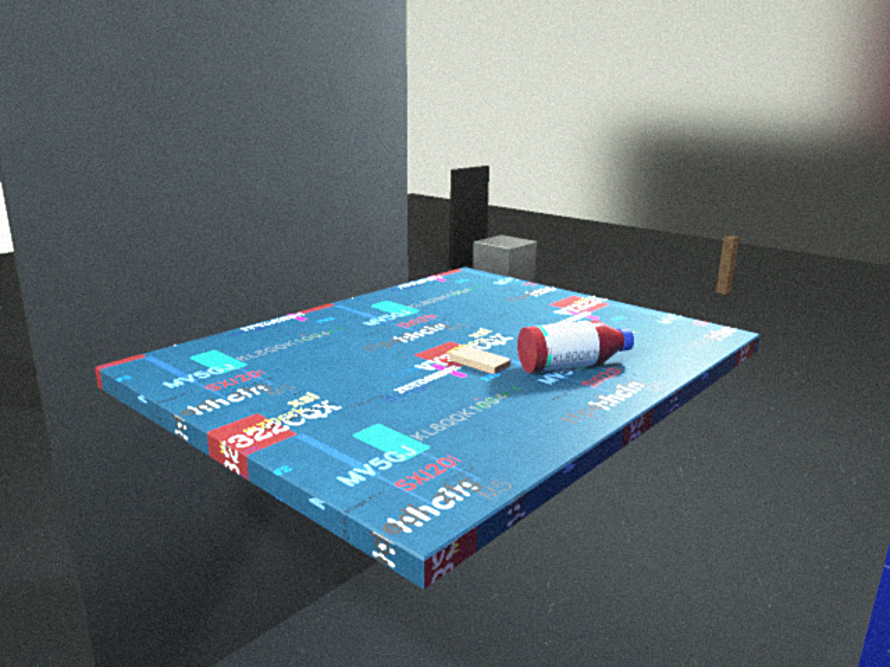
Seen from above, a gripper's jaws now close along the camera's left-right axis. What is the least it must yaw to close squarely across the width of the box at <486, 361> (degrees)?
50°

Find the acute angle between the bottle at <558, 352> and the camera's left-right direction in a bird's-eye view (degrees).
18°

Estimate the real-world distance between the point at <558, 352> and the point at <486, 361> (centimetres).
9 cm

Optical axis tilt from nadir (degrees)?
71°

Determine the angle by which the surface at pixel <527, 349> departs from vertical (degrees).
0°

